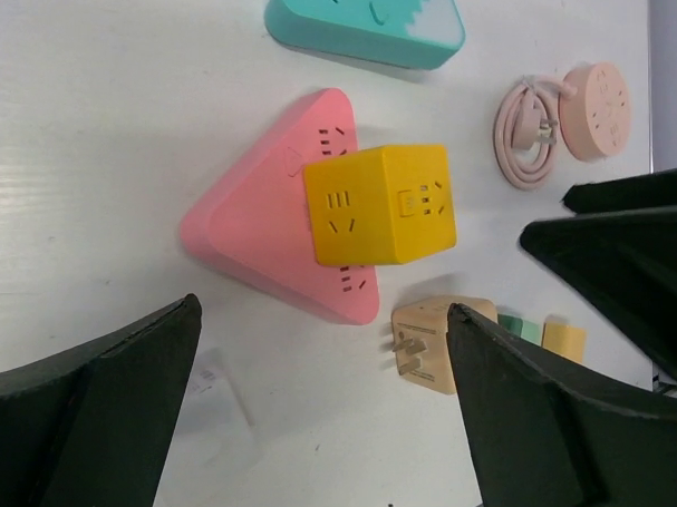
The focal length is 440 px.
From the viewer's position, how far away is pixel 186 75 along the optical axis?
0.249 m

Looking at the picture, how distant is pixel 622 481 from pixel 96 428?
0.092m

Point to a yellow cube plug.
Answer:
(380, 206)

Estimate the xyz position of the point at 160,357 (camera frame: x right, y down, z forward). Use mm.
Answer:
(-48, 28, 116)

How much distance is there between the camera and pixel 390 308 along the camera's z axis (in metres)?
0.336

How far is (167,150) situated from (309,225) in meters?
0.089

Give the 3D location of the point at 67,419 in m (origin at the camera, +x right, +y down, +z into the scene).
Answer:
(-0.049, 0.030, 0.077)

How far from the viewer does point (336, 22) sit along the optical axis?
26.2 centimetres

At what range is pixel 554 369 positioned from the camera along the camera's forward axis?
0.292 ft

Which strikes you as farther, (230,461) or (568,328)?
(568,328)

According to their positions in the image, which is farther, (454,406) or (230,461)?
(454,406)

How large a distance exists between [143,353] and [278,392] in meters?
0.189

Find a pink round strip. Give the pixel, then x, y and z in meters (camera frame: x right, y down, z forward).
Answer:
[592,106], at (0.262, -0.151, 0.446)

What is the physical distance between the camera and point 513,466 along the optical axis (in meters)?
0.093

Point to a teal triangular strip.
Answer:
[364,22]

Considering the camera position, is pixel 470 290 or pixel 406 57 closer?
pixel 406 57

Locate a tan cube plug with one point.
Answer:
[436,343]

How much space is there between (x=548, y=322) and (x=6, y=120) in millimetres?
474

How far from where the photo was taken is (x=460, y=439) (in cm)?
38.2

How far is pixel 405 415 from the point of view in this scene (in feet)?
1.132

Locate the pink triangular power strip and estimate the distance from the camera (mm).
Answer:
[253, 227], 223 mm

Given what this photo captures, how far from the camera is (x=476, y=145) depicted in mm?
390
